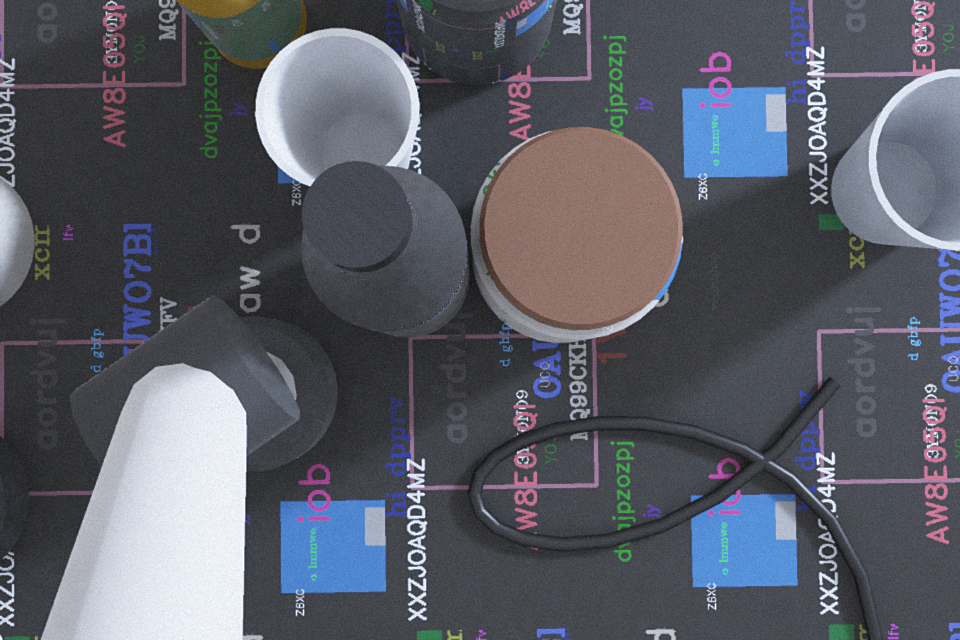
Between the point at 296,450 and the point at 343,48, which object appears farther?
the point at 296,450

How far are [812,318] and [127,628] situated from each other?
0.410 metres

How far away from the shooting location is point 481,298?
543mm

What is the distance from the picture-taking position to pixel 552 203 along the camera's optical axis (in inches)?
16.77

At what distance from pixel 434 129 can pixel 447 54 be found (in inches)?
2.25

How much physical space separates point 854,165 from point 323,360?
0.252 metres

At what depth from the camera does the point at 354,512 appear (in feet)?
1.769

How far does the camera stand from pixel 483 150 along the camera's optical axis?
1.790 ft

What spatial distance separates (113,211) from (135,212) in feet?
0.035

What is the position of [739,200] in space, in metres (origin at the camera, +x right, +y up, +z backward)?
(0.127, 0.058, -0.545)

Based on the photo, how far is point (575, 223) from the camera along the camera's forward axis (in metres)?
0.426

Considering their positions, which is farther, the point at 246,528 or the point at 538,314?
the point at 246,528

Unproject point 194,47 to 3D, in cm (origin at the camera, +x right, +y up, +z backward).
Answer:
(-14.0, 13.3, -54.7)

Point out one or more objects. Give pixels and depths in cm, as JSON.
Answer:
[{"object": "jar", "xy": [575, 235], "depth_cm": 42.6}]

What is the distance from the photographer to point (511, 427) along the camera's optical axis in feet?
1.774

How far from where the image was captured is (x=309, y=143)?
51.9 centimetres

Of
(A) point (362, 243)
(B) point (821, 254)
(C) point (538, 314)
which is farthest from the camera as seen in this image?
(B) point (821, 254)

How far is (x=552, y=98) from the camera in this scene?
54.6 centimetres
